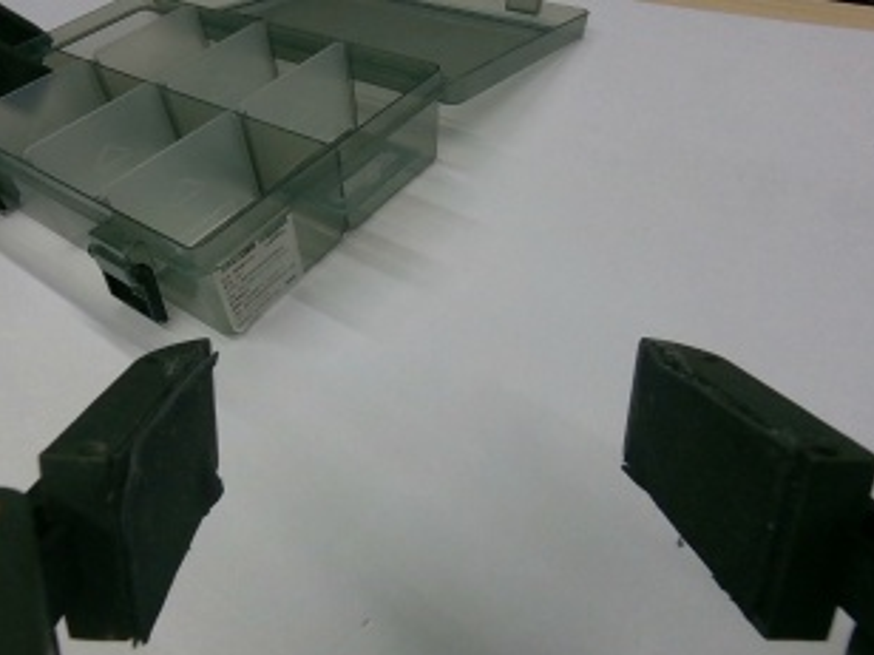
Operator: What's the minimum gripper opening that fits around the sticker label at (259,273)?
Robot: roughly 3.4cm
